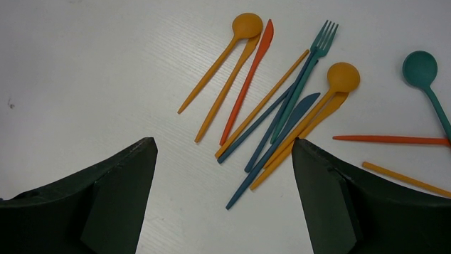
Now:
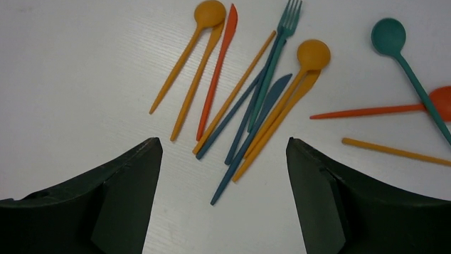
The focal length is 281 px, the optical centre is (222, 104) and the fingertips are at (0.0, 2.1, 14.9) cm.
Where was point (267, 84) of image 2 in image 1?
[295, 100]
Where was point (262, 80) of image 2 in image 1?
[290, 95]
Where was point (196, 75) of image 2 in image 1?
[227, 83]
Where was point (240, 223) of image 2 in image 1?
[252, 231]
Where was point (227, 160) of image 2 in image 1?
[247, 168]
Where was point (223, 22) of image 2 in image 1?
[259, 35]
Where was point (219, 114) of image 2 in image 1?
[245, 123]
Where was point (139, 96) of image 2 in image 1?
[169, 95]
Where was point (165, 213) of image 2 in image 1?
[180, 211]
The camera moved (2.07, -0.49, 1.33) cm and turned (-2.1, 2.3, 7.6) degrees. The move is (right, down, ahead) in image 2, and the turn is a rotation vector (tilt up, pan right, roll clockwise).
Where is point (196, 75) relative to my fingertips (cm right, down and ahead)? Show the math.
Same point in image 1: (227, 83)
Lens distortion: small
Without the rotation = (227, 83) rotated by (2.1, -2.3, -7.6) degrees = (212, 73)
Disparity in x = 212 - 196 = 16 px
Pixels from centre = 212 - 222 = -10 px
Depth = (focal length * move right - pixels from centre * move ahead) / disparity = (281 * 2.07 - (-10) * 1.33) / 16 = (581.67 - (-13.3)) / 16 = 594.97 / 16 = 37.2 cm
Right of the camera = (x - centre x) * depth / focal length = (196 - 222) * 37.2 / 281 = -3.4 cm
Down from the camera = (y - centre y) * depth / focal length = (75 - 104) * 37.2 / 281 = -3.8 cm
From the fingertips = (right, down, depth) - fingertips = (-3.4, -3.8, 37.2) - (0.0, 2.1, 14.9) = (-3.4, -5.9, 22.3) cm
Would closing now pinch that exact spot? no
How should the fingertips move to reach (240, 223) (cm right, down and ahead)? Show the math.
Same point in image 1: (252, 231)
Lens distortion: small
Without the rotation = (252, 231) rotated by (2.1, -2.3, -7.6) degrees = (256, 214)
Disparity in x = 256 - 240 = 16 px
Pixels from centre = 256 - 222 = 34 px
Depth = (focal length * move right - pixels from centre * move ahead) / disparity = (281 * 2.07 - 34 * 1.33) / 16 = (581.67 - 45.22) / 16 = 536.45 / 16 = 33.5 cm
Right of the camera = (x - centre x) * depth / focal length = (240 - 222) * 33.5 / 281 = 2.1 cm
Down from the camera = (y - centre y) * depth / focal length = (223 - 104) * 33.5 / 281 = 14.2 cm
From the fingertips = (right, down, depth) - fingertips = (2.1, 14.2, 33.5) - (0.0, 2.1, 14.9) = (2.1, 12.1, 18.6) cm
Would closing now pinch that exact spot? no
